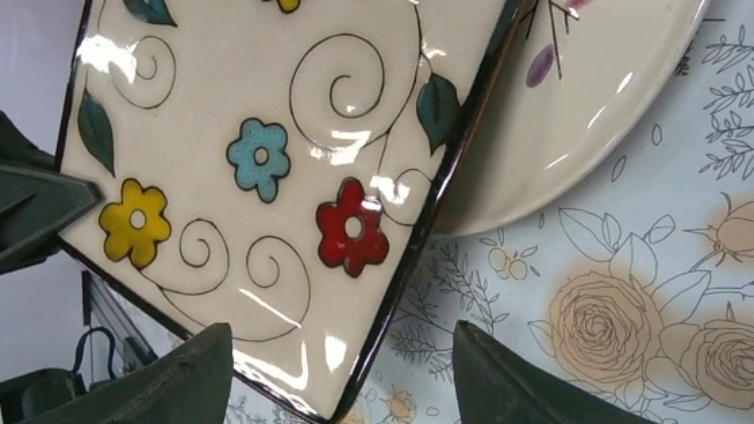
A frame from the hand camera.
- How far do the fingertips need to slide left or right to match up with the pale round plate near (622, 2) (centimetres)? Round it.
= 9 to the right
- Estimate how much forward motion is left before the fingertips come level with the pale round plate. Give it in centimetres. Round it.
= 9
